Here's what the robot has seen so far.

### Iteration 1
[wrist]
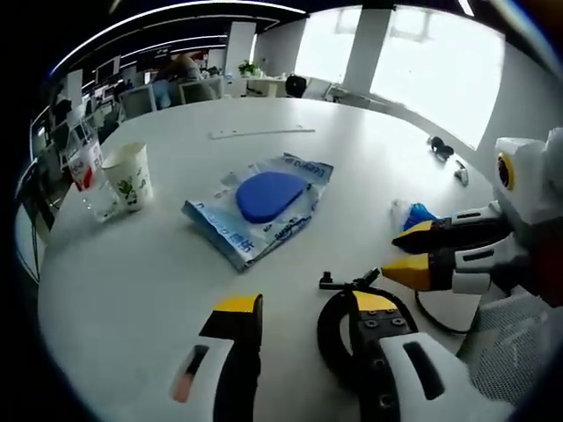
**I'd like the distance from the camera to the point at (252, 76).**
about 252.5 centimetres

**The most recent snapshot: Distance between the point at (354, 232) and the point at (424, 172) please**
about 43.0 centimetres


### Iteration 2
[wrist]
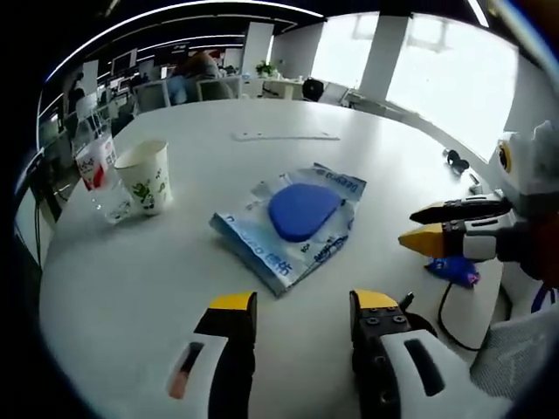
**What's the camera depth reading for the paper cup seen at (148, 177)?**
about 15.3 centimetres

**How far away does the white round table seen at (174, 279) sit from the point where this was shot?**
about 14.3 centimetres

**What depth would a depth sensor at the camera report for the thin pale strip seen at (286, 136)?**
about 43.3 centimetres

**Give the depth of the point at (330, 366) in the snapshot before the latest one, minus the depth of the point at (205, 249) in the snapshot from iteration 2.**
-6.0 centimetres

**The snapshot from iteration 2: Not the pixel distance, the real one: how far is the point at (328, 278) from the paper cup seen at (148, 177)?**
about 22.7 centimetres

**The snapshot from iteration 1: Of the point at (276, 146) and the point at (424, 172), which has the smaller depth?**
the point at (276, 146)

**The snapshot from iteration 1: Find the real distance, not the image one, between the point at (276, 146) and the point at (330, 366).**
about 39.3 centimetres

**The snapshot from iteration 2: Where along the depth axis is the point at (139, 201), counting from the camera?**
about 16.4 centimetres

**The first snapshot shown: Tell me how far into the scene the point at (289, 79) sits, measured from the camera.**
about 198.3 centimetres

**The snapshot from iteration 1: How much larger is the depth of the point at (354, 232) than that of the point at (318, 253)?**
about 3.2 centimetres

